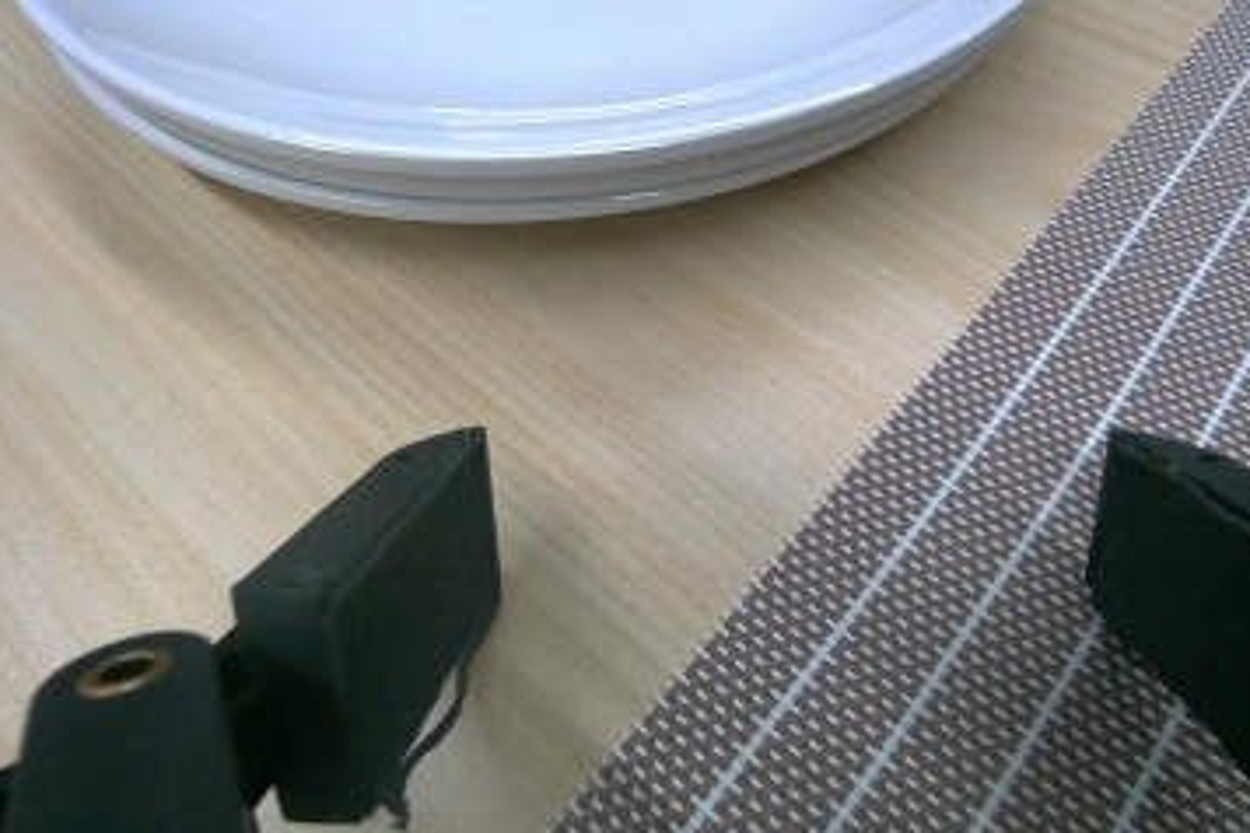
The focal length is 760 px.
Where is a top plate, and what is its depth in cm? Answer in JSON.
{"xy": [425, 85], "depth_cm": 14.3}
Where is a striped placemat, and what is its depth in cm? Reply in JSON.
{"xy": [912, 698], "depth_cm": 9.4}
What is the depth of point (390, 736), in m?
0.06
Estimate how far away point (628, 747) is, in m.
0.09
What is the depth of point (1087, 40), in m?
0.16
